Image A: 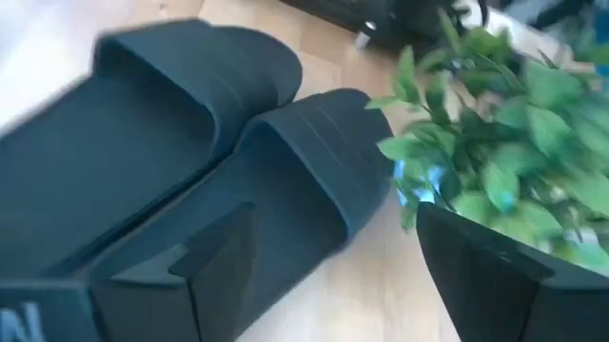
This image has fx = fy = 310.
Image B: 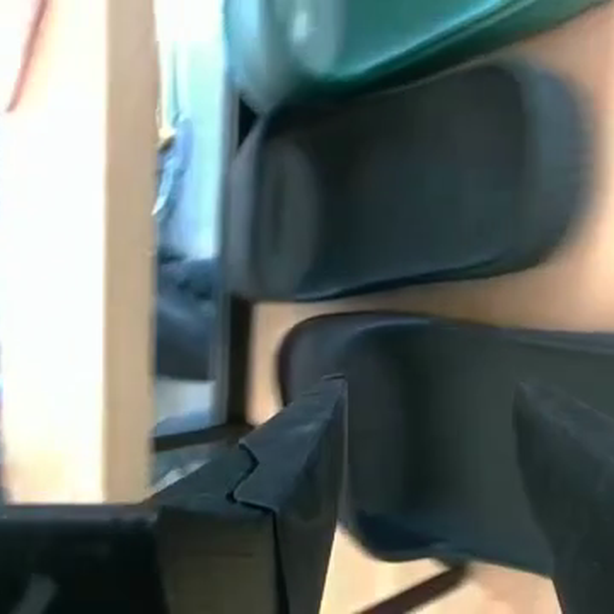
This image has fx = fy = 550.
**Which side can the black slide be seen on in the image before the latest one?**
left

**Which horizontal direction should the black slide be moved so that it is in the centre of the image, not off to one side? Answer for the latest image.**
left

